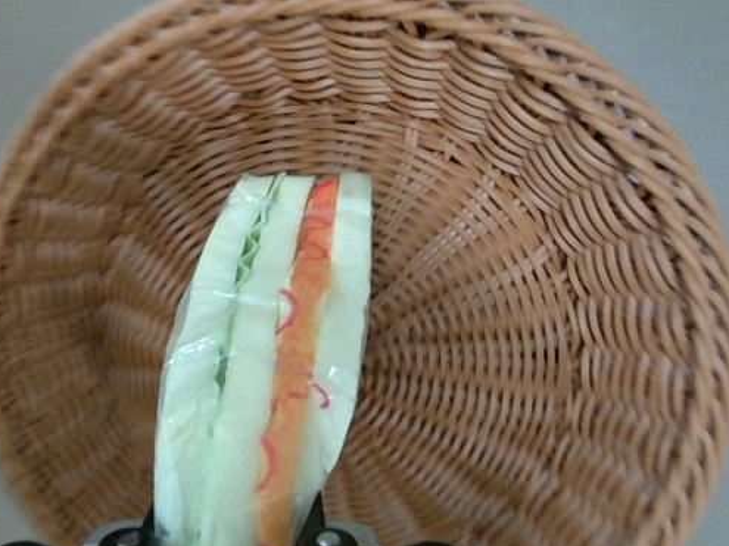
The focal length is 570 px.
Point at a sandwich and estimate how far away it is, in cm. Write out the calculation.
Position in the image: (264, 393)
Edges: (159, 400), (347, 427)
Size in pixels = sqrt((347 - 159)^2 + (427 - 400)^2) = 190 px
Actual size ≈ 4.7 cm
Distance from the camera = focal length * actual size / size in pixels = 570 * 4.7 / 190 = 14.1 cm
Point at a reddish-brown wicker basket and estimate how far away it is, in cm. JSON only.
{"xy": [522, 320], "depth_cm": 23.7}
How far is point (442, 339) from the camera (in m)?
0.247
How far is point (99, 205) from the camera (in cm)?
25.2
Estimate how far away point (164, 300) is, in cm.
26.7
